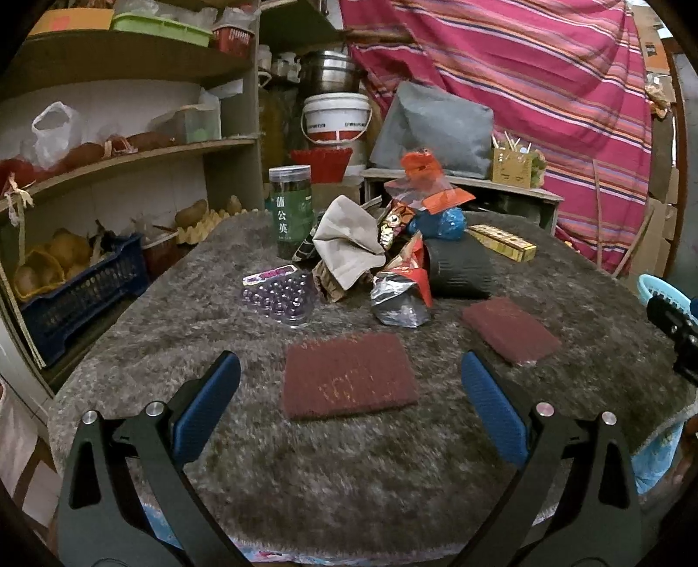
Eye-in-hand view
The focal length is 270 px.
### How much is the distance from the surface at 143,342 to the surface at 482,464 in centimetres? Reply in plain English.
Around 29.8 centimeters.

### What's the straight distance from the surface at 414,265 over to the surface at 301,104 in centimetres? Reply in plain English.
Roughly 112.2 centimeters.

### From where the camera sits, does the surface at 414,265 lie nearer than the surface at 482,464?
No.

